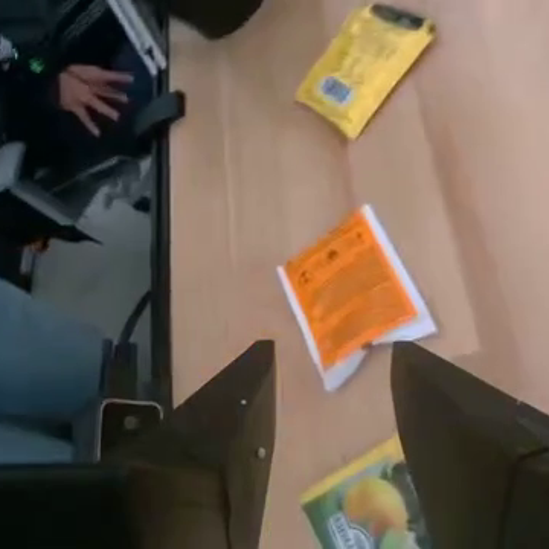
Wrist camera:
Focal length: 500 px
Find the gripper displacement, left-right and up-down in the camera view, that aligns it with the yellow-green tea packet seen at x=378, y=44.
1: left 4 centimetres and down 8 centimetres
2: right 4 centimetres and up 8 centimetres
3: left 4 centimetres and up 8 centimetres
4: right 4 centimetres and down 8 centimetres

2

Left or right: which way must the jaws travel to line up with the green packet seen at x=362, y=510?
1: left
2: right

2

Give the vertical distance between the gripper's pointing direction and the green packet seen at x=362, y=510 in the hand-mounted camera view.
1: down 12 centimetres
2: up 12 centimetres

1

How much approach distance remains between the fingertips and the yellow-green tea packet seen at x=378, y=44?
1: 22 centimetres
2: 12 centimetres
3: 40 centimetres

1

